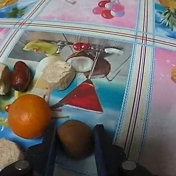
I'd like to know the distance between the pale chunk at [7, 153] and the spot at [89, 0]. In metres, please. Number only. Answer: 0.213
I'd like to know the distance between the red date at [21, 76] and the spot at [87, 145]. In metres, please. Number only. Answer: 0.079
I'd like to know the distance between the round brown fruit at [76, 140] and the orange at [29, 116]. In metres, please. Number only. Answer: 0.034
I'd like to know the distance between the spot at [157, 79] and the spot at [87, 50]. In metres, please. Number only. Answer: 0.071
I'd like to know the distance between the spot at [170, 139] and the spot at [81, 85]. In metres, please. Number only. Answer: 0.084
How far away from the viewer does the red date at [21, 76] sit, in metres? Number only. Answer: 0.146
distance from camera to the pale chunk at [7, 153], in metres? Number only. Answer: 0.111
